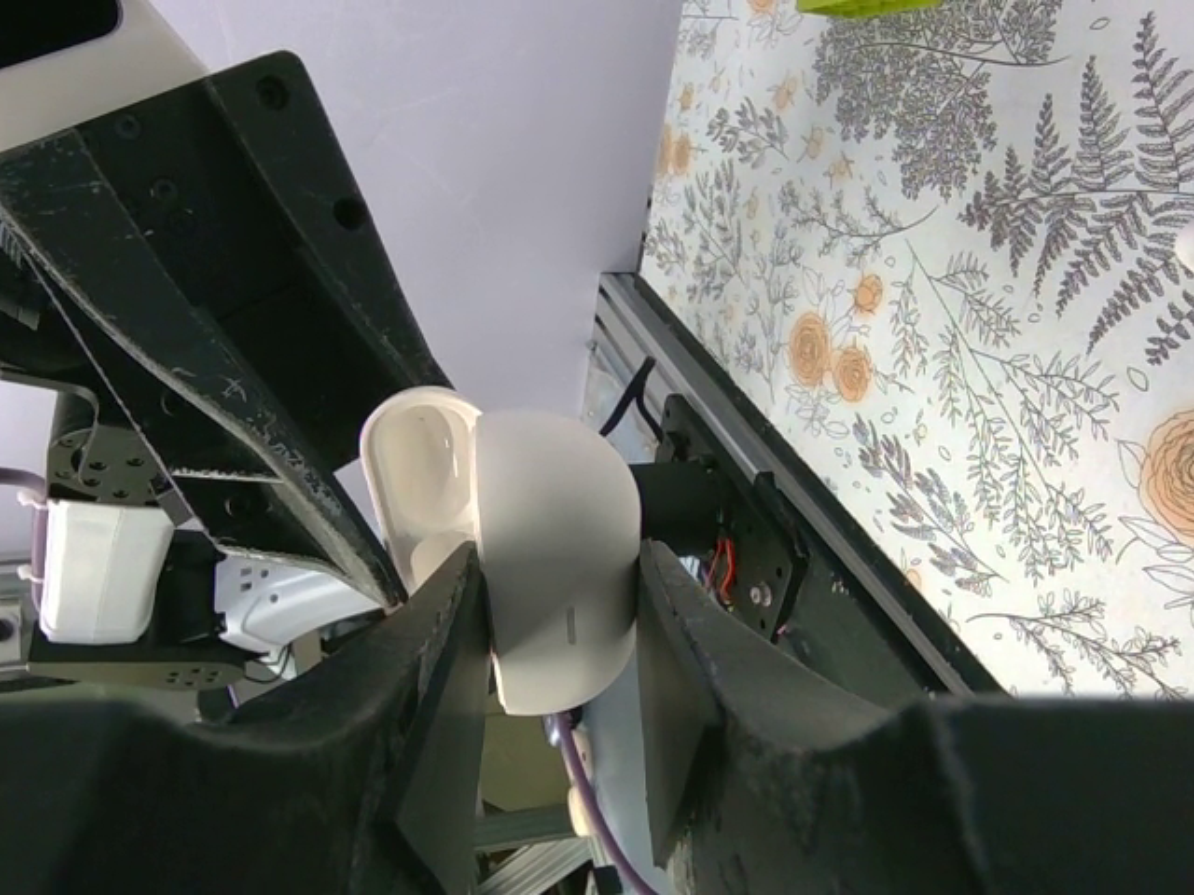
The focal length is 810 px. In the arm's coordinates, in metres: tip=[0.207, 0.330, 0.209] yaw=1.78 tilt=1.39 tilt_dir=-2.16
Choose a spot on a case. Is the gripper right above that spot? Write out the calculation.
Case: at (562, 541)
Where the gripper would land: (563, 555)
Gap right in the image ≈ 0.024 m
Gap up in the image ≈ 0.007 m
Image right, in the arm's axes = (cos(yaw), sin(yaw)) = (cos(1.78), sin(1.78)) = (-0.208, 0.978)
Image up, in the arm's axes = (-sin(yaw), cos(yaw)) = (-0.978, -0.208)
Move = gap right × image right + gap up × image up = 0.024 × (-0.208, 0.978) + 0.007 × (-0.978, -0.208) = (-0.012, 0.022) m
New position = tip + move = (0.207, 0.330) + (-0.012, 0.022) = (0.195, 0.352) m
Length of the move = √((-0.012)² + 0.022²) = 0.025 m
Lined up (within 0.02 m)? 0.025 ≥ 0.02, so no
